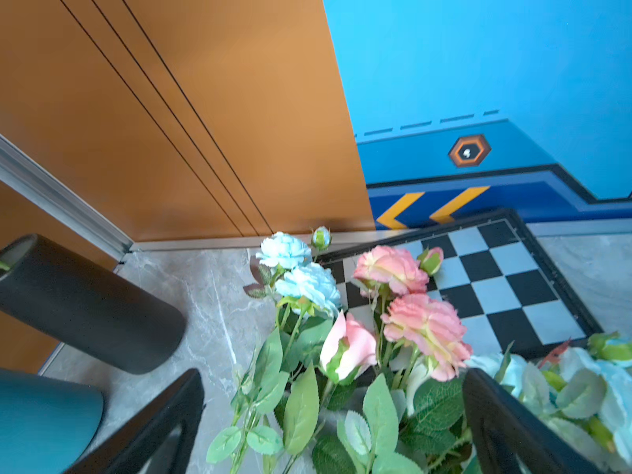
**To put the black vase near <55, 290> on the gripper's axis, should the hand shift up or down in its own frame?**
down

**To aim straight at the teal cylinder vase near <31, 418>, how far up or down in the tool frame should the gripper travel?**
down: 22.0 centimetres

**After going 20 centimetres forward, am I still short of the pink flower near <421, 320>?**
nope

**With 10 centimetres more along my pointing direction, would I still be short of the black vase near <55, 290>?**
yep

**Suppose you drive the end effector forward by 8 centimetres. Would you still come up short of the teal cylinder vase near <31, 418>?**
yep

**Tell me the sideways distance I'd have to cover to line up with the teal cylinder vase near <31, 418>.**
left: 33.8 centimetres

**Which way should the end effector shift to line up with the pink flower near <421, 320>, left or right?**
right

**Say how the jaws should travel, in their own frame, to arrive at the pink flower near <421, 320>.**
right: 7.5 centimetres, down: 7.7 centimetres, forward: 11.0 centimetres

